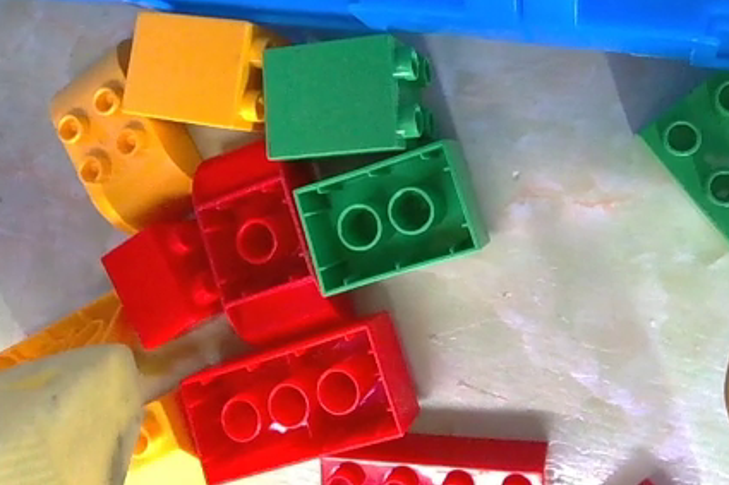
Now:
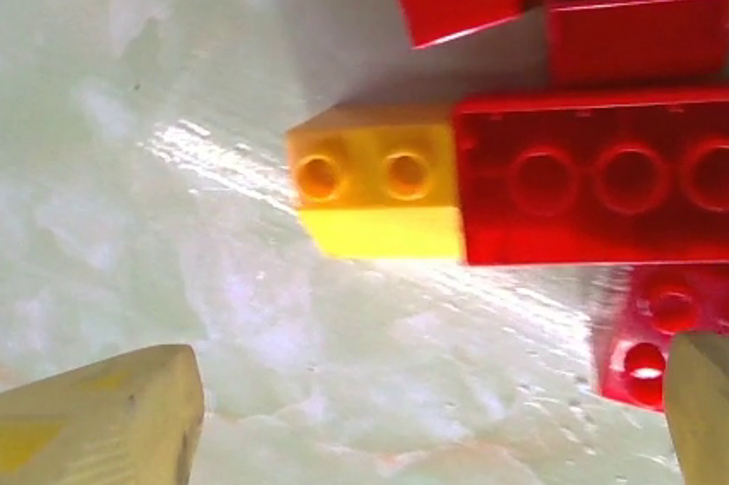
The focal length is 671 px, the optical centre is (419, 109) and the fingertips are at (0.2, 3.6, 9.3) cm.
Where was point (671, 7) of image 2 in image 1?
[290, 291]
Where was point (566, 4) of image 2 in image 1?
[231, 302]
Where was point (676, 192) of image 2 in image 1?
[318, 407]
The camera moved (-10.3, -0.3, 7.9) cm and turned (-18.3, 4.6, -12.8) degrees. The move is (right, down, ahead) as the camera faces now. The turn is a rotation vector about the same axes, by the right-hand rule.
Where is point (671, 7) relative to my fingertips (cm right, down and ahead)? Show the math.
Match in image 1: (290, 291)
Lens distortion: small
Corrected for the turn = (290, 291) rotated by (18.3, -4.6, 12.8) degrees = (224, 37)
Disparity in x = 224 − 671 = -447 px
Pixels from centre = 224 − 419 = -195 px
Depth = (focal length × move right − pixels from centre × move ahead) / disparity = (671 × (-10.3) − (-195) × 7.9) / (-447) = (-6911.3 − (-1540.5)) / (-447) = -5370.8 / (-447) = 12.0 cm
Right of the camera = (x − centre x) × depth / focal length = (671 − 419) × 12.0 / 671 = 4.5 cm
Down from the camera = (y − centre y) × depth / focal length = (7 − 109) × 12.0 / 671 = -1.8 cm
Offset = (right, down, depth) − fingertips = (4.5, -1.8, 12.0) − (0.2, 3.6, 9.3) = (4.3, -5.4, 2.7) cm
If I closed now, would that point be between the fingertips? no
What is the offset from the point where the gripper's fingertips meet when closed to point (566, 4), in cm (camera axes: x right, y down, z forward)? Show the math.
Match in image 1: (231, 302)
Lens distortion: small
Corrected for the turn = (231, 302) rotated by (18.3, -4.6, 12.8) degrees = (163, 34)
Disparity in x = 163 − 566 = -403 px
Pixels from centre = 163 − 419 = -256 px
Depth = (focal length × move right − pixels from centre × move ahead) / disparity = (671 × (-10.3) − (-256) × 7.9) / (-403) = (-6911.3 − (-2022.4)) / (-403) = -4888.9 / (-403) = 12.1 cm
Right of the camera = (x − centre x) × depth / focal length = (566 − 419) × 12.1 / 671 = 2.7 cm
Down from the camera = (y − centre y) × depth / focal length = (4 − 109) × 12.1 / 671 = -1.9 cm
Offset = (right, down, depth) − fingertips = (2.7, -1.9, 12.1) − (0.2, 3.6, 9.3) = (2.5, -5.5, 2.8) cm
If I closed now, would that point be between the fingertips? no
